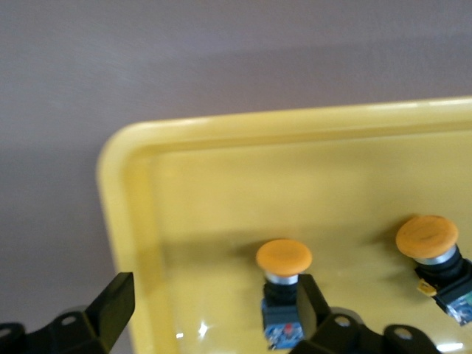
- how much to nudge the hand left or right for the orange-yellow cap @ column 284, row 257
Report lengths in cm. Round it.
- right 4 centimeters
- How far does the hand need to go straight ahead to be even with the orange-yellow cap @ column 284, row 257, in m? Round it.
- 0.04 meters
